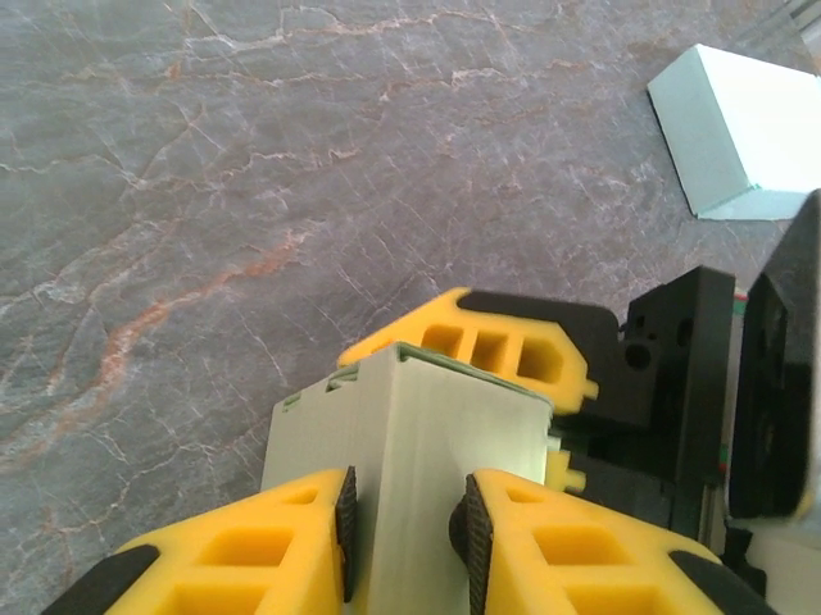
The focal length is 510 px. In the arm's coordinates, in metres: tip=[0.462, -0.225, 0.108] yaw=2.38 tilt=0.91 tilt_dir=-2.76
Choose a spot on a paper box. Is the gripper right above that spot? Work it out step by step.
Paper box: pixel (423, 449)
Spot straight below the gripper: (284, 495)
Offset right in the image ≈ 0.000 m
Offset up in the image ≈ 0.008 m
Image right, in the arm's axes = (cos(yaw), sin(yaw)) = (cos(2.38), sin(2.38)) = (-0.724, 0.690)
Image up, in the arm's axes = (-sin(yaw), cos(yaw)) = (-0.690, -0.724)
Move = offset right × image right + offset up × image up = 0.000 × (-0.724, 0.690) + 0.008 × (-0.690, -0.724) = (-0.006, -0.006) m
Target = tip + move = (0.462, -0.225) + (-0.006, -0.006) = (0.456, -0.231) m
Length of the move = √((-0.006)² + (-0.006)²) = 0.008 m
Lined up (within 0.02 m)? 0.008 < 0.02, so yes
